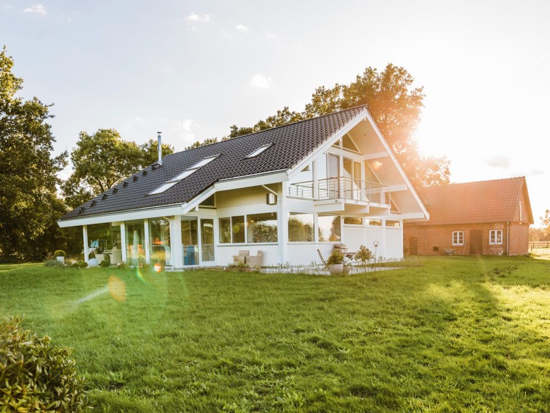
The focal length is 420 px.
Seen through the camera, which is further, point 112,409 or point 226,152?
point 226,152

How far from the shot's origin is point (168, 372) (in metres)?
4.70

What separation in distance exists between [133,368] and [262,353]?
1542 mm

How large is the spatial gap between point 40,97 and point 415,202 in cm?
2077

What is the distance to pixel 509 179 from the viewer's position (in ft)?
101

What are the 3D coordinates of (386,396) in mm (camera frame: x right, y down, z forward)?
(1072, 1821, 3996)

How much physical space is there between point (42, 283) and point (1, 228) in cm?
1469

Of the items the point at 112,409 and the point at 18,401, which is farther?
the point at 112,409

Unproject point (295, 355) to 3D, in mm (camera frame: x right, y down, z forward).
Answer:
(253, 1852, 5176)

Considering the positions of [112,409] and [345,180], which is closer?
[112,409]

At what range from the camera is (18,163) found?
69.9ft

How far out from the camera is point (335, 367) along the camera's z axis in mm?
4746

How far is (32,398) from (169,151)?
3799 cm

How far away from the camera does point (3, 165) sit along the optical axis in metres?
21.2

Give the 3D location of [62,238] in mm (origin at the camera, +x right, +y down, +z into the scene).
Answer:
(-17222, 2619, 33625)

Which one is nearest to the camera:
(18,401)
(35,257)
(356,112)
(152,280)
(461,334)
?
(18,401)

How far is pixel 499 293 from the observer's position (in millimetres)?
9406

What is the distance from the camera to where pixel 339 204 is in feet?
50.5

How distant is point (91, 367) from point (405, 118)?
31.2 m

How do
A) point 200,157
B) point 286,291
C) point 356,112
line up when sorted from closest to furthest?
point 286,291 < point 356,112 < point 200,157

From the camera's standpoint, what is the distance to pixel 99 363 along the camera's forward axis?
502 cm

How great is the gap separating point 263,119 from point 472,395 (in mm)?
30681

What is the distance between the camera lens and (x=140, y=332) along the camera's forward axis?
632 centimetres
